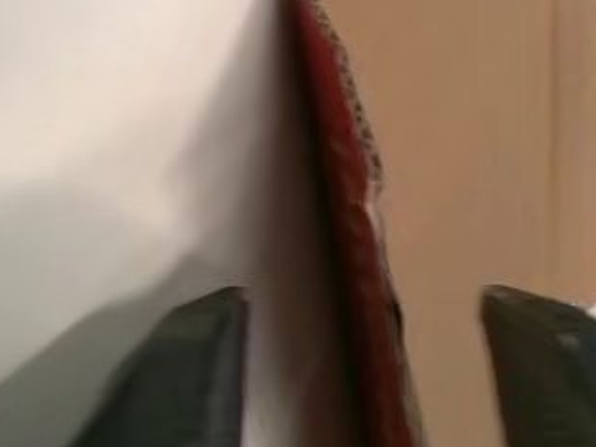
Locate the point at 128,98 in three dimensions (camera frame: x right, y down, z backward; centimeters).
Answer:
(-1.9, -1.4, -8.8)

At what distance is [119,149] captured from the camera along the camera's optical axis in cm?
8.7

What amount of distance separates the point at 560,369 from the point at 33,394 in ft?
0.175

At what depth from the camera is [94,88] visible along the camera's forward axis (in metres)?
0.084

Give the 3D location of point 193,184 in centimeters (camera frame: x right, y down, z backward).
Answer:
(-1.3, -0.5, -9.8)

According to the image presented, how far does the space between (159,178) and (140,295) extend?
0.014 metres

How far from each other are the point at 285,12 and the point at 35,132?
0.145ft

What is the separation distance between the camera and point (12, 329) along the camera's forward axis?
0.250ft

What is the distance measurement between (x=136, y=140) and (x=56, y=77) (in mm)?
13

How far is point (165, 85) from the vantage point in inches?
3.65

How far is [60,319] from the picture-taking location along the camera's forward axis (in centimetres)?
8.1

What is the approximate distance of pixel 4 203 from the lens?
0.248 feet

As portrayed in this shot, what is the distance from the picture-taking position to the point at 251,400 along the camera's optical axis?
106mm

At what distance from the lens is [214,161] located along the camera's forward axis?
0.100m

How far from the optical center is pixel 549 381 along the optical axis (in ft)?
0.246

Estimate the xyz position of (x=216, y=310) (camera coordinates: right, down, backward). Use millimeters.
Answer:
(-9, 10, -86)
